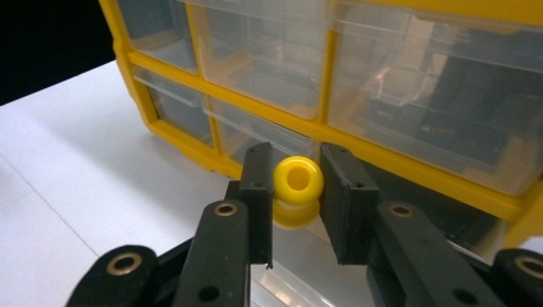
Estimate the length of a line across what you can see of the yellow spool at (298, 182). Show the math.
Actual span ≈ 2.6 cm
Opposite edges: (298, 156), (298, 228)
Apparent span = 228 - 156 = 72 px
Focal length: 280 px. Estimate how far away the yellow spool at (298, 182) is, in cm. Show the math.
Depth = focal length × actual span / apparent span = 280 × 2.6 / 72 = 10.1 cm
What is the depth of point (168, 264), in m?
0.065
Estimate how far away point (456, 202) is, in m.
0.166
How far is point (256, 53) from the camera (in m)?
0.199
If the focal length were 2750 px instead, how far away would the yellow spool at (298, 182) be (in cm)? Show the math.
Depth = focal length × actual span / apparent span = 2750 × 2.6 / 72 = 99.3 cm
